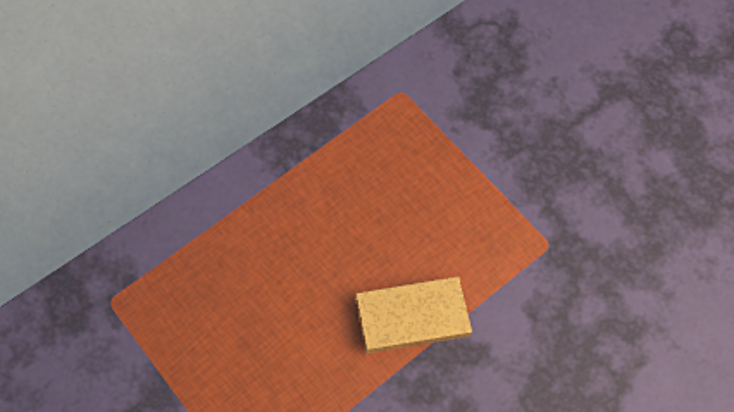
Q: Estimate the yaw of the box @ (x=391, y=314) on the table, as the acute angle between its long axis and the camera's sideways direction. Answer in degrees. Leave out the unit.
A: 11
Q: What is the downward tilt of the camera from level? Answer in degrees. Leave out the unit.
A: 66
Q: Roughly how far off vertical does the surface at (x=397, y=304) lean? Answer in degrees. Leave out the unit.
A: 90
